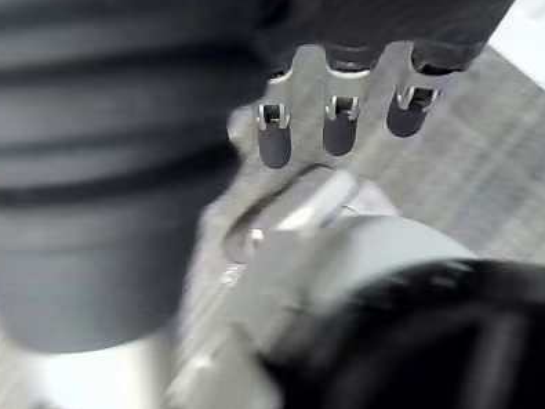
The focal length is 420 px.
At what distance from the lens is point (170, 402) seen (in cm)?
8.1

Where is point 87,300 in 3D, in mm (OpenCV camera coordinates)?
(-28, 15, 62)

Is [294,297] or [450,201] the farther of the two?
[450,201]

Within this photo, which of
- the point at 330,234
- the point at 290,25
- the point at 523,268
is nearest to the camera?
the point at 290,25

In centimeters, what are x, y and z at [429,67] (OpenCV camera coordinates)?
(5.7, -5.0, 15.2)

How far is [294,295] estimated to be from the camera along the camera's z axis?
0.510 feet

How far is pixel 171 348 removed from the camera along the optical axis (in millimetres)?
76

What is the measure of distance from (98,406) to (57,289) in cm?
2.5

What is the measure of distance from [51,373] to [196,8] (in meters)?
0.061

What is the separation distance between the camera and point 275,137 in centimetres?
23.8

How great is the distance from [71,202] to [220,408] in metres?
0.076

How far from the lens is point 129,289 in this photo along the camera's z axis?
6.4 cm

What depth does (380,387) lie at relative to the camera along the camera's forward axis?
0.351 feet

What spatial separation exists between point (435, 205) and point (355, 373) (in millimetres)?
652

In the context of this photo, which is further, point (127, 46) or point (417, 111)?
point (417, 111)

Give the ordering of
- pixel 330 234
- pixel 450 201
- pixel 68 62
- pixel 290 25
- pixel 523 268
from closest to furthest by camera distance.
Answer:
pixel 68 62
pixel 290 25
pixel 523 268
pixel 330 234
pixel 450 201

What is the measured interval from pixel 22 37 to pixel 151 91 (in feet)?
0.050

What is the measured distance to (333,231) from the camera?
0.572 feet

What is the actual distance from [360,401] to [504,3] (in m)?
0.098

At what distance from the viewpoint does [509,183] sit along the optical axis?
0.725 m

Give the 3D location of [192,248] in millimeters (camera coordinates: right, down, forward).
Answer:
(-13, 7, 69)

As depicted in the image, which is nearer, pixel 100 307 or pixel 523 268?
pixel 100 307

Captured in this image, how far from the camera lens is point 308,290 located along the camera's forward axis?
148mm
